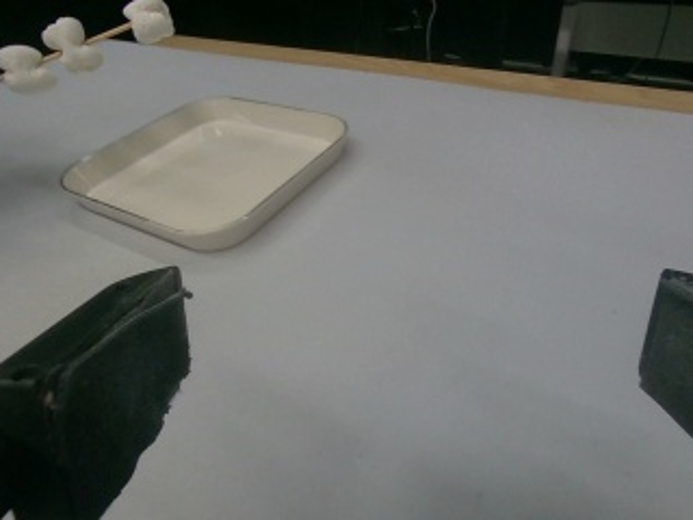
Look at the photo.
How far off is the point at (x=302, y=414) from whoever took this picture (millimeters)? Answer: That's 181 mm.
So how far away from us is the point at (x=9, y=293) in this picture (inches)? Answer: About 10.0 in.
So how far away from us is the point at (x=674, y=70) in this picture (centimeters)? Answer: Its depth is about 146.6 cm.
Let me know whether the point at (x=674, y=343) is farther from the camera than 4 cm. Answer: yes
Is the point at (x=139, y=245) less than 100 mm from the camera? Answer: no
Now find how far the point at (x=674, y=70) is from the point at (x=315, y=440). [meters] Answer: Somewhere around 1.813 m.
